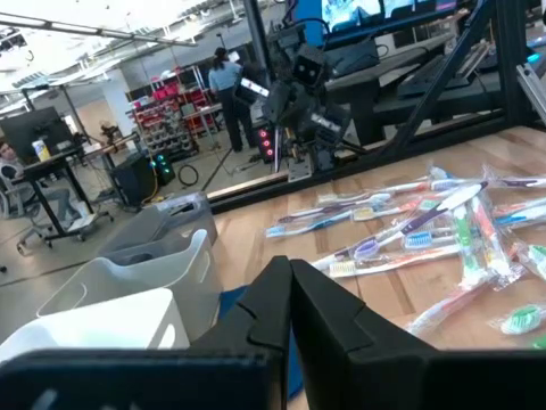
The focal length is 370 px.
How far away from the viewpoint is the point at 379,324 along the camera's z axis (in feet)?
0.22

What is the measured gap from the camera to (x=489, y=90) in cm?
72.1

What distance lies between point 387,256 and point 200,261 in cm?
21.2

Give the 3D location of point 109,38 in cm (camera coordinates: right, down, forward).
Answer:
(-201.6, -205.5, 443.4)

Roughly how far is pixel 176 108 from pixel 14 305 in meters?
2.87

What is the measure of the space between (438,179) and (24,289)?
316.0cm

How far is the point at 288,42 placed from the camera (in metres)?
0.56

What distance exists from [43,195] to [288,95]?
12.348 ft

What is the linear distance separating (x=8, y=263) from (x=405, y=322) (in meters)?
4.08

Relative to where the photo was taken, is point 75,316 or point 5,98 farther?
point 5,98

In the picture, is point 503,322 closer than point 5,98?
Yes

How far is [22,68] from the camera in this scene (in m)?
4.29

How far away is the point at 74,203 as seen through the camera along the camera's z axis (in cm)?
380.2

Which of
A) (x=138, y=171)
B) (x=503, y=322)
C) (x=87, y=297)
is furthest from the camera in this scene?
(x=138, y=171)

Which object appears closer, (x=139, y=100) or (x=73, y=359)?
(x=73, y=359)

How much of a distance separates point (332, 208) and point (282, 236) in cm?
8.3

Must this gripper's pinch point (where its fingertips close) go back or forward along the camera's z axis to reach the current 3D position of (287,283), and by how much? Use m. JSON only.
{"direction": "back", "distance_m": 0.023}

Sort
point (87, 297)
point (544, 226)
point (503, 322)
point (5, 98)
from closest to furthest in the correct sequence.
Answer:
point (503, 322), point (544, 226), point (87, 297), point (5, 98)

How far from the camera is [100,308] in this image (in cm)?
38.3

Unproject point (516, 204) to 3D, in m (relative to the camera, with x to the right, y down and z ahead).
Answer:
(0.251, -0.001, 0.389)

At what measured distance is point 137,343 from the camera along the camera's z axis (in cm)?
38.9

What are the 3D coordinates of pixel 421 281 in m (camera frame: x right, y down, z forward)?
(0.133, 0.069, 0.336)

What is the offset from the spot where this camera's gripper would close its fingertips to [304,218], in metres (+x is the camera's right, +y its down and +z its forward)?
(0.038, -0.002, 0.409)

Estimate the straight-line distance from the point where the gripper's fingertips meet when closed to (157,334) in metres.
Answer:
0.24

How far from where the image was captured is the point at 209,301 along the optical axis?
0.43 metres

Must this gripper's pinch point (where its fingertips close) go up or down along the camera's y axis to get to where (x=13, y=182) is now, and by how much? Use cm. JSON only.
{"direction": "up", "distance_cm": 24.2}

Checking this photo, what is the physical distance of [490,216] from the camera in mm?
372
